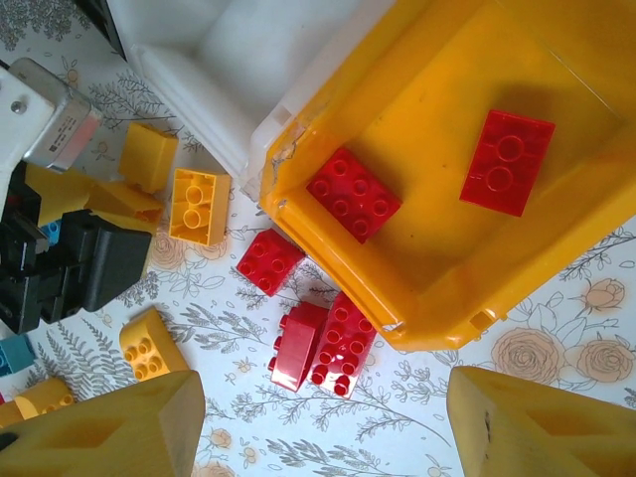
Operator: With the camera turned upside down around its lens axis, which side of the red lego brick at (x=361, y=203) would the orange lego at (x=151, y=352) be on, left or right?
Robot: right
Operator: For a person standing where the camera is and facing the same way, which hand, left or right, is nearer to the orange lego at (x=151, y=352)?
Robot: left
